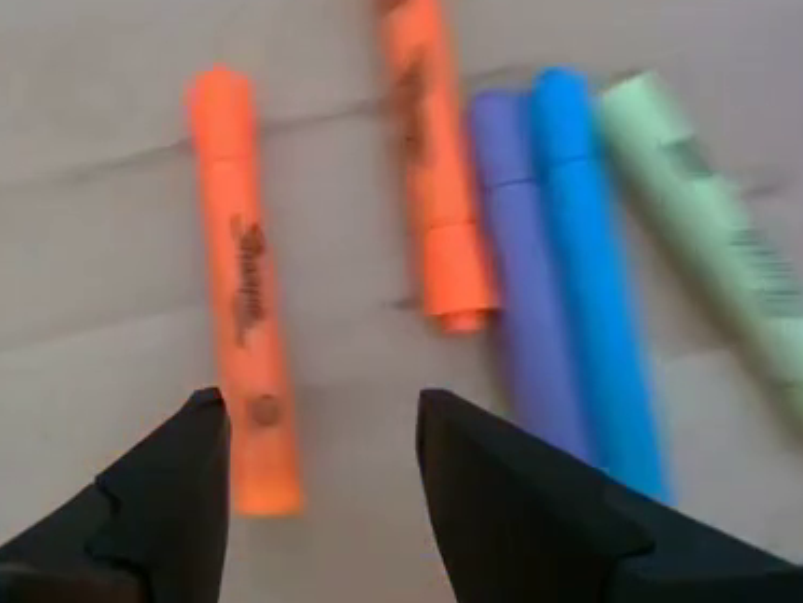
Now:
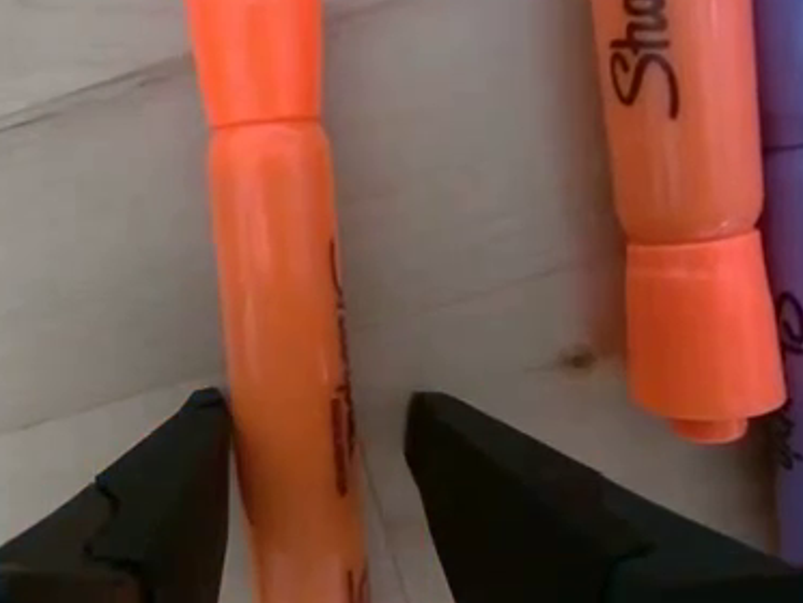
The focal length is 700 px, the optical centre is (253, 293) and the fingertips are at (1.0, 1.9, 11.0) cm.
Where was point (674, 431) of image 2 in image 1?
[445, 324]
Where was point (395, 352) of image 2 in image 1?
[301, 293]
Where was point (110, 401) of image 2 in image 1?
[140, 318]
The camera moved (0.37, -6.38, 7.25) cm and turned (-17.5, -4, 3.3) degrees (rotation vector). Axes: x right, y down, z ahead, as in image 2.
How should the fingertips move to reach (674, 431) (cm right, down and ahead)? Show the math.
Match in image 1: (445, 324)
Lens distortion: small
Without the rotation = (445, 324) rotated by (17.5, 4, -3.3) degrees = (502, 91)
Disparity in y = 91 − 431 = -340 px
Pixels from centre = 91 − 293 = -202 px
Depth = (focal length × move down − pixels from centre × move ahead) ÷ disparity = (700 × (-6.38) − (-202) × 7.25) ÷ (-340) = (-4466 − (-1464.5)) ÷ (-340) = -3001.5 ÷ (-340) = 8.8 cm
Right of the camera = (x − centre x) × depth ÷ focal length = (674 − 253) × 8.8 ÷ 700 = 5.3 cm
Down from the camera = (y − centre y) × depth ÷ focal length = (431 − 293) × 8.8 ÷ 700 = 1.7 cm
Offset = (right, down, depth) − fingertips = (5.3, 1.7, 8.8) − (1.0, 1.9, 11.0) = (4.3, -0.2, -2.2) cm
If I closed now, would that point be between the fingertips? maybe
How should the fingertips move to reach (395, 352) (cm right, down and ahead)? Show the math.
Match in image 1: (301, 293)
Lens distortion: small
Without the rotation = (301, 293) rotated by (17.5, 4, -3.3) degrees = (348, 67)
Disparity in y = 67 − 352 = -285 px
Pixels from centre = 67 − 293 = -226 px
Depth = (focal length × move down − pixels from centre × move ahead) ÷ disparity = (700 × (-6.38) − (-226) × 7.25) ÷ (-285) = (-4466 − (-1638.5)) ÷ (-285) = -2827.5 ÷ (-285) = 9.9 cm
Right of the camera = (x − centre x) × depth ÷ focal length = (395 − 253) × 9.9 ÷ 700 = 2.0 cm
Down from the camera = (y − centre y) × depth ÷ focal length = (352 − 293) × 9.9 ÷ 700 = 0.8 cm
Offset = (right, down, depth) − fingertips = (2.0, 0.8, 9.9) − (1.0, 1.9, 11.0) = (1.0, -1.1, -1.1) cm
If I closed now, would that point be between the fingertips? maybe
